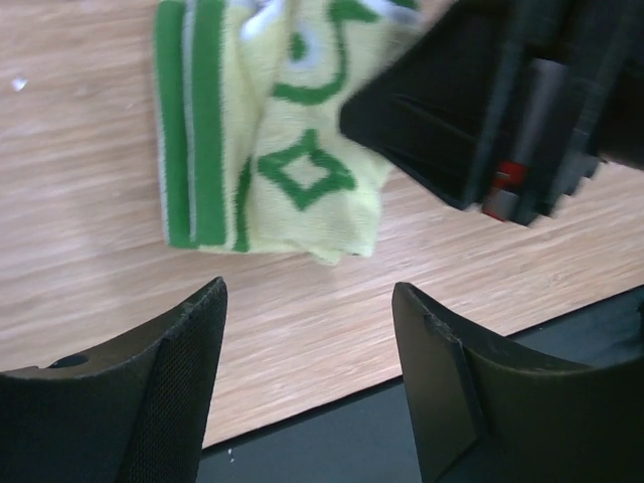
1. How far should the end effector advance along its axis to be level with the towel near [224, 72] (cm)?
9.4 centimetres.
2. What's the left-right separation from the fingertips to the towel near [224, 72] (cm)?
Left by 4.1 centimetres.
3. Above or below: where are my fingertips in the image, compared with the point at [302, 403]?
Above.
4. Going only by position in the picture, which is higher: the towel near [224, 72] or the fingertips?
The towel near [224, 72].
